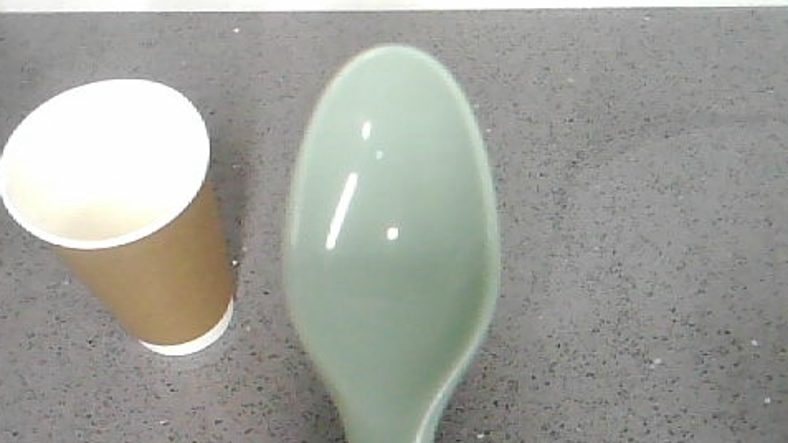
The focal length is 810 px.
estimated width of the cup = 8.3 cm.
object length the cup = 13.1 cm.
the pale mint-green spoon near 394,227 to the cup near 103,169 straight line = 27.5 cm.
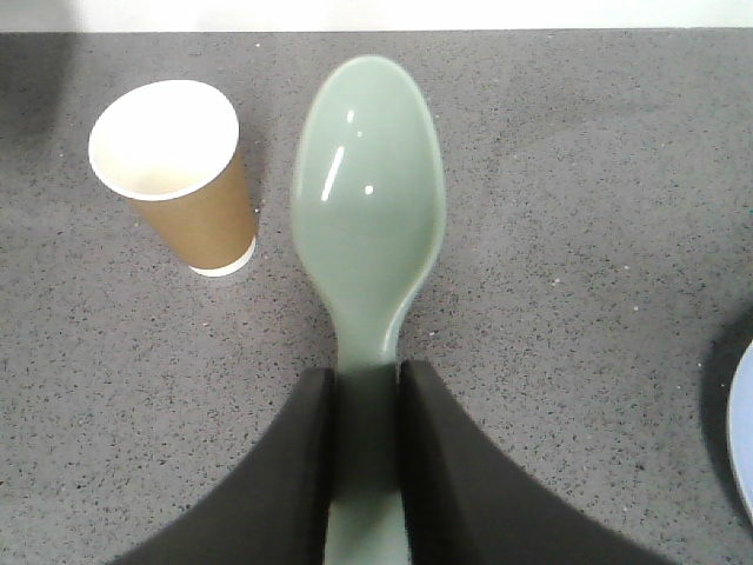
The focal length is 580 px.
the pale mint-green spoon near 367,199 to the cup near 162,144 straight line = 27.6 cm.
